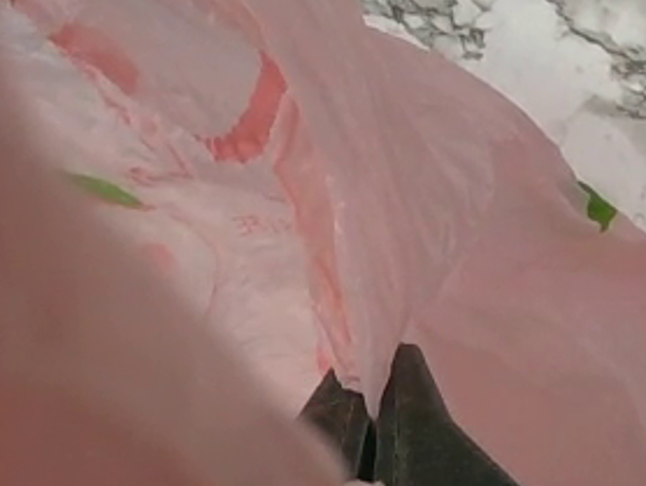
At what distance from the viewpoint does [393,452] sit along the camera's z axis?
0.097m

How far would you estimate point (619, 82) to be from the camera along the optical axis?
28.4 cm

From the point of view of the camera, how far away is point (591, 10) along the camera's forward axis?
29.5 cm

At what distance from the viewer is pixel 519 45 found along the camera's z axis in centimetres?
31.4

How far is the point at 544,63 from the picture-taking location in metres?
0.305

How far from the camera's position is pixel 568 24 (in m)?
0.301
